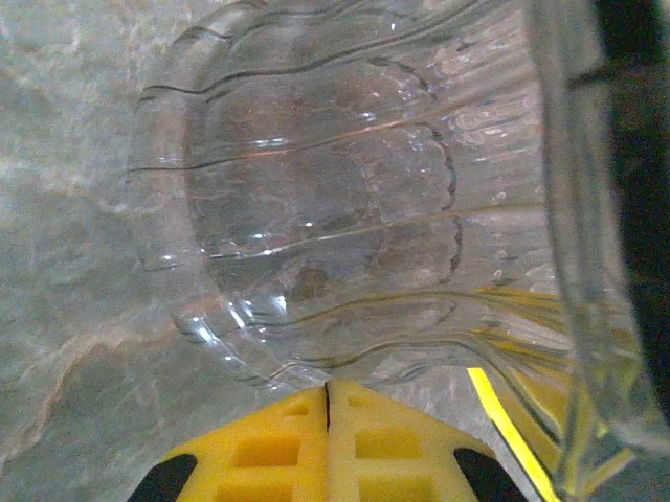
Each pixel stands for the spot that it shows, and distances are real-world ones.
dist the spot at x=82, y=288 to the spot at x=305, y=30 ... 0.097 meters
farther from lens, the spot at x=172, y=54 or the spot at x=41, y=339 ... The spot at x=172, y=54
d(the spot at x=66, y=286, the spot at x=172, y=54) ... 0.066 meters
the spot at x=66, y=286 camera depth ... 0.091 meters
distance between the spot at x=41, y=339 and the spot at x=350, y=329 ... 0.081 meters
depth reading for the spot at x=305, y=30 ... 0.127 meters
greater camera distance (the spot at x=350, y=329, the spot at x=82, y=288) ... The spot at x=350, y=329
